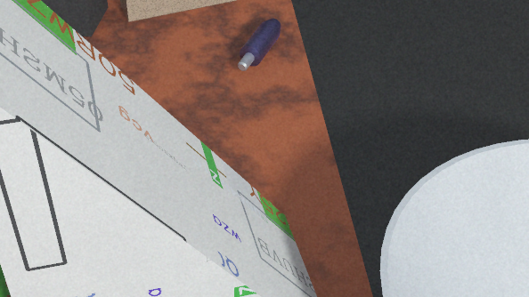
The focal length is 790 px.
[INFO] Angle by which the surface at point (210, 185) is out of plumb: 35 deg
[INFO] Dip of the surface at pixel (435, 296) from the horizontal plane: 48 deg
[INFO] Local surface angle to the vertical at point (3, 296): 21 deg
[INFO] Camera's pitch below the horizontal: 41 deg
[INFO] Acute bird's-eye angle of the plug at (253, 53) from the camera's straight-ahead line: 22 deg
